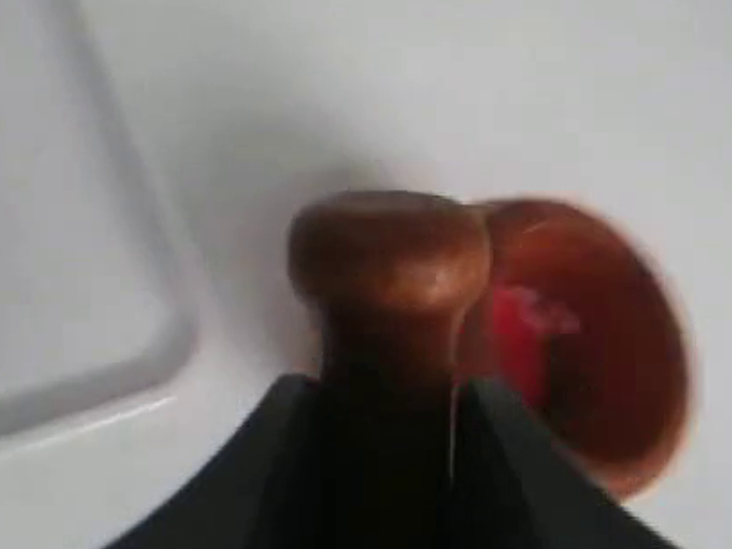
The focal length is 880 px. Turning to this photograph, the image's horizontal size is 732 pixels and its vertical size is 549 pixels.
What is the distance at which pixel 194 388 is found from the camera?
324 millimetres

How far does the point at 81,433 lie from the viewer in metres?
0.300

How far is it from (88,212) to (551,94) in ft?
0.845

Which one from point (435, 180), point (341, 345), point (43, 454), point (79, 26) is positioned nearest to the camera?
point (341, 345)

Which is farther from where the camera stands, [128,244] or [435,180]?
[435,180]

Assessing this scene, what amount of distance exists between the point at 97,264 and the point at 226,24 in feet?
0.412

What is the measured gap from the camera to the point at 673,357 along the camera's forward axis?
0.299 metres

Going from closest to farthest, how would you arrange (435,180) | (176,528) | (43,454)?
(176,528) → (43,454) → (435,180)

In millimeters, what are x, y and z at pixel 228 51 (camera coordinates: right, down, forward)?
(-59, -95, 375)

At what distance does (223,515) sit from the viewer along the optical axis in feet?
0.265

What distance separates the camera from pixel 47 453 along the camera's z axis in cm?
29.4

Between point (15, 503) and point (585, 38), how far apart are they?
37.8 cm

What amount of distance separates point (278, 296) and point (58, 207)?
8.9cm

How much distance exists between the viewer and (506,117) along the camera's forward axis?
44.6 centimetres

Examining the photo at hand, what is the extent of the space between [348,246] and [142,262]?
0.237m

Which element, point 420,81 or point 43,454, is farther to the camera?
point 420,81

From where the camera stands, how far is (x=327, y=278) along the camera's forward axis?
0.106m

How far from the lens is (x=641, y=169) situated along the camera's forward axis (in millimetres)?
482

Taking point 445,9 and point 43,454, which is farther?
point 445,9

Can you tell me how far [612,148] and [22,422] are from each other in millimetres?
328

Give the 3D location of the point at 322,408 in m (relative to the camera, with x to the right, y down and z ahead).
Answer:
(-0.006, 0.017, 0.113)

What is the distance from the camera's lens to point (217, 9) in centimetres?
37.9

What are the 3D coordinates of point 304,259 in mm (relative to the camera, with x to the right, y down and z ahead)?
(-8, -2, 108)
